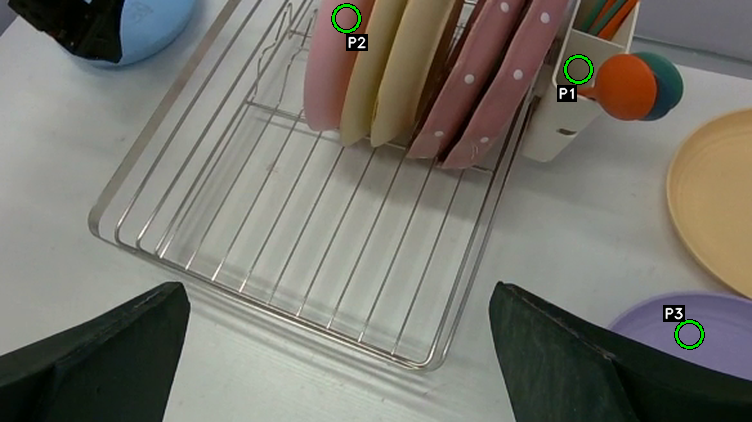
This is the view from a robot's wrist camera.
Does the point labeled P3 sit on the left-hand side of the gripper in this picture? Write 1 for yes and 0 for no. 0
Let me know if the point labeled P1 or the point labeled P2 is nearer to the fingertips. the point labeled P2
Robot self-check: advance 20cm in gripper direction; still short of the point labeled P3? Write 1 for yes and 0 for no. 0
